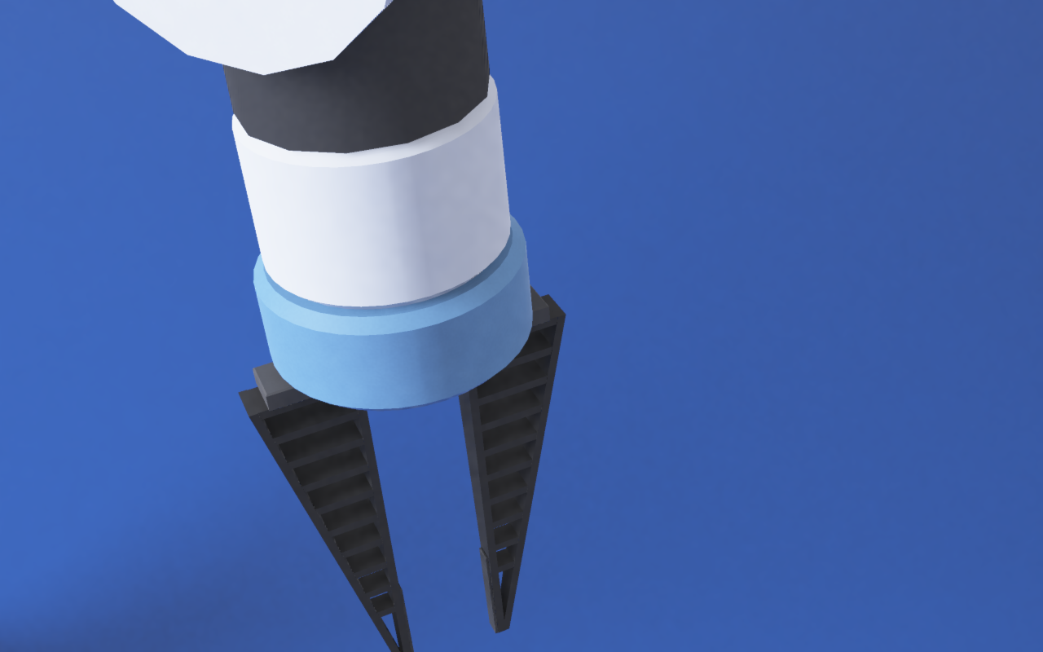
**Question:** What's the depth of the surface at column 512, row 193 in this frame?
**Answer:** Approximately 45.9 inches

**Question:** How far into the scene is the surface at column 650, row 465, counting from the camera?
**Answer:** Approximately 36.7 inches

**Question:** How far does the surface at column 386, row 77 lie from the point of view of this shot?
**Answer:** Approximately 12.1 inches

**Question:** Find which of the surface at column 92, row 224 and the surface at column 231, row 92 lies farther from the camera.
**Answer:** The surface at column 92, row 224

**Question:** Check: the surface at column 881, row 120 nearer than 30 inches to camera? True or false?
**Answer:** False

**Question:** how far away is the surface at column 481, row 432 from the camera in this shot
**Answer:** Approximately 16.2 inches

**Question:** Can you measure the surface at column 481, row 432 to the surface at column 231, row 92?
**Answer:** Approximately 5.3 inches

